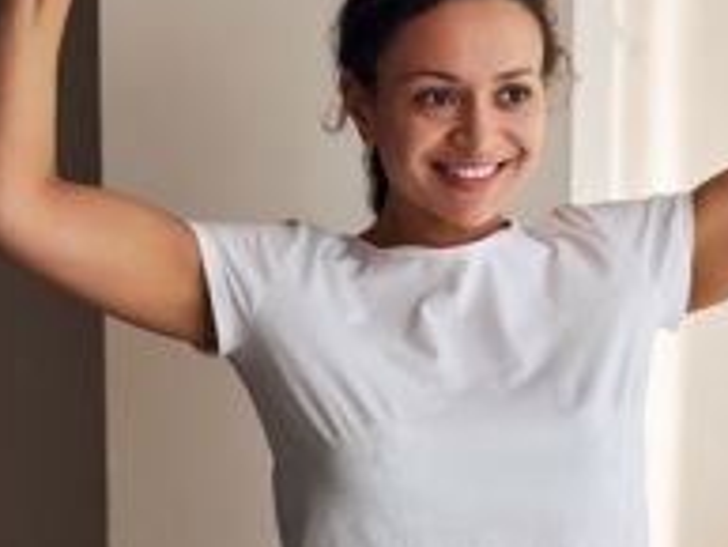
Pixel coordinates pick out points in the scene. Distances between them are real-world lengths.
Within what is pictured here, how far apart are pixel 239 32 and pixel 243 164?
111 millimetres

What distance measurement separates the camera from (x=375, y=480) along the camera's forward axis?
1.01 meters

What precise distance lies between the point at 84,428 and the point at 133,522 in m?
0.34

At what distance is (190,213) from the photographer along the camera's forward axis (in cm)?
143

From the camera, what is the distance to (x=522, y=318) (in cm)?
105

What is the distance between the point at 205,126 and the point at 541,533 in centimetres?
55

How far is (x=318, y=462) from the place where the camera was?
3.39ft

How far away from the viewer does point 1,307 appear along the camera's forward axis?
1801mm

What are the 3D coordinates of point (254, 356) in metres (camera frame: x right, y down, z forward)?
(-0.07, 0.05, 1.05)

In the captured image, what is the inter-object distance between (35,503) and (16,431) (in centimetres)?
8

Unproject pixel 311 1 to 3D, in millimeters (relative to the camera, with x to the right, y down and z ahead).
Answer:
(-45, -226, 1399)

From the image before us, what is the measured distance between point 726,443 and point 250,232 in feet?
2.92

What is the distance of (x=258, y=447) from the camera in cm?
145

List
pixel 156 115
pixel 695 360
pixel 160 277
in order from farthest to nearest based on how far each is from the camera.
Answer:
1. pixel 695 360
2. pixel 156 115
3. pixel 160 277

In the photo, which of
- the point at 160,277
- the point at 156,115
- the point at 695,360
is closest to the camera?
the point at 160,277

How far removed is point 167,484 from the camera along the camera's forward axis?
1.46 meters

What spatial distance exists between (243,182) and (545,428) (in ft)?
1.59

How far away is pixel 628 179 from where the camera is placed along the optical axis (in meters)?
1.71

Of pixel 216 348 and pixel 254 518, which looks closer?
pixel 216 348

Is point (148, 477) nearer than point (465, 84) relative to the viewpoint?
No

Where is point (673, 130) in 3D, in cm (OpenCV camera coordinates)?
(32, -15, 178)

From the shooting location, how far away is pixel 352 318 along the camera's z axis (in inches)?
41.3

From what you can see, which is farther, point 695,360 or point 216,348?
point 695,360
